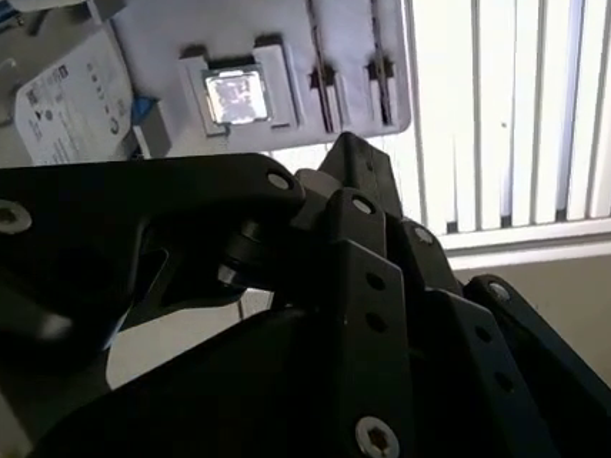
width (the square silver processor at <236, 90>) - 38 millimetres
